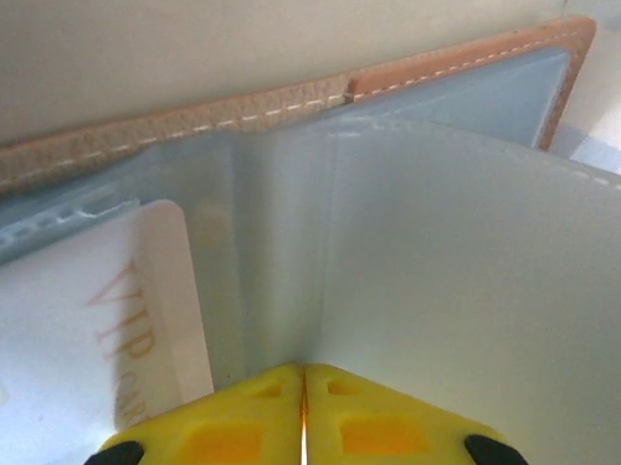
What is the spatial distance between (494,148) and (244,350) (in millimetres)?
54

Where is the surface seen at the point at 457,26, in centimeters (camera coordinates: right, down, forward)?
(2.3, -3.2, 7.4)

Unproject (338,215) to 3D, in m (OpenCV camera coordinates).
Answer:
(0.005, -0.003, 0.084)

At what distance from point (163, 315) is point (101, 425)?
2.0 cm

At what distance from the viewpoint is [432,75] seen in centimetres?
7.8

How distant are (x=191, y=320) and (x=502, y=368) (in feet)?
0.17

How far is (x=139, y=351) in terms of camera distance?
2.75 inches

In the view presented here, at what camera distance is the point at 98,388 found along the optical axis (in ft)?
0.22

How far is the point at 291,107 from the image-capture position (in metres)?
0.06

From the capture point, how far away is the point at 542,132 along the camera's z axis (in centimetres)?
11.5

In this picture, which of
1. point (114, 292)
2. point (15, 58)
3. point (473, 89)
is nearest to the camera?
point (15, 58)

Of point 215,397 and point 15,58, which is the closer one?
point 15,58

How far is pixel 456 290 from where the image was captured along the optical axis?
81 millimetres

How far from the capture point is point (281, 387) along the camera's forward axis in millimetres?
81

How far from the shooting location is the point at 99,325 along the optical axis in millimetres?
63

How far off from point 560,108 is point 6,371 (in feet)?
0.39

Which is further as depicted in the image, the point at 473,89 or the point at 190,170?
the point at 473,89
